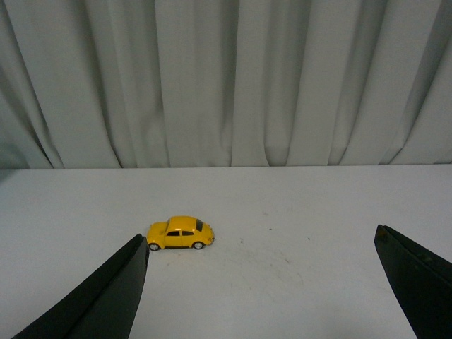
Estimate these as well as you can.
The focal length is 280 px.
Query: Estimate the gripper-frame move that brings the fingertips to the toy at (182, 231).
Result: It's 70 mm left, 197 mm down and 222 mm forward.
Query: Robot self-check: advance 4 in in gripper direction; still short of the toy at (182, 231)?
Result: Yes.
